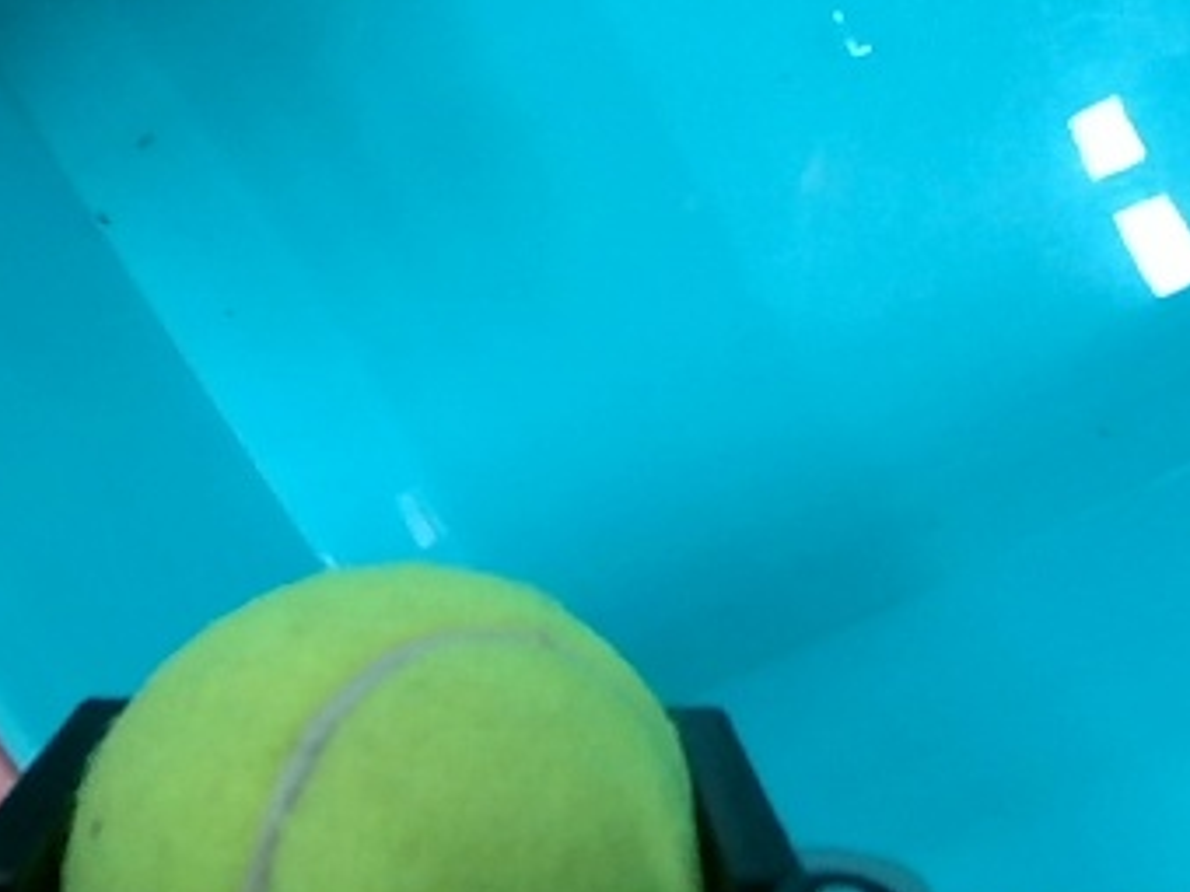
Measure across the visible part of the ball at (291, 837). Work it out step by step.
Real size ≈ 5.8 cm
Endpoints: (71, 837), (698, 837)
Size in the image = 698 - 71 = 627 px
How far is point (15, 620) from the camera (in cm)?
20.5
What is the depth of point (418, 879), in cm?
11.2
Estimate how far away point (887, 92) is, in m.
0.255
